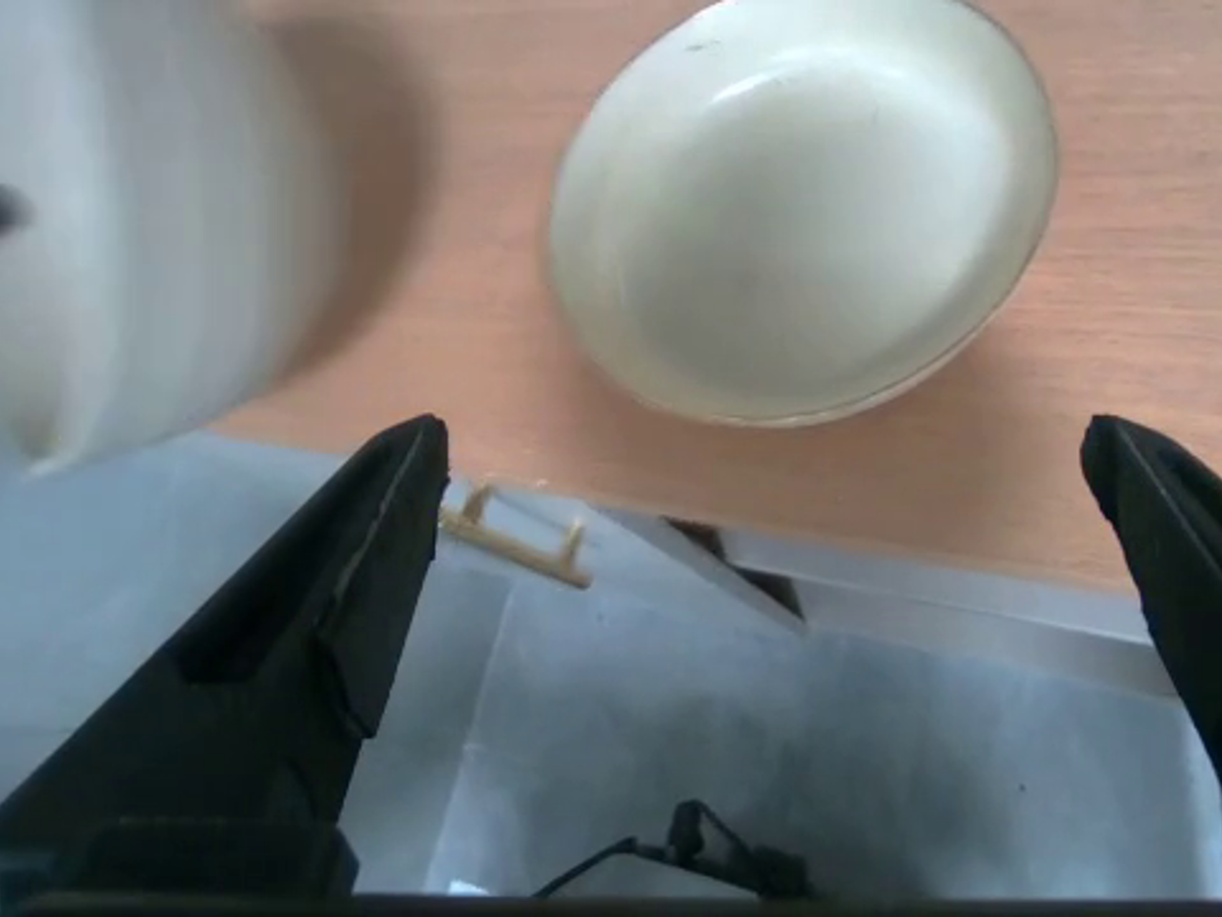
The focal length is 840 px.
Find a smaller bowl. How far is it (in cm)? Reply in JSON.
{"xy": [805, 207], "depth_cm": 26.7}
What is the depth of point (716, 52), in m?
0.276
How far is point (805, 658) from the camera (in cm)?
94.4
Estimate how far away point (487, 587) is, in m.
1.035
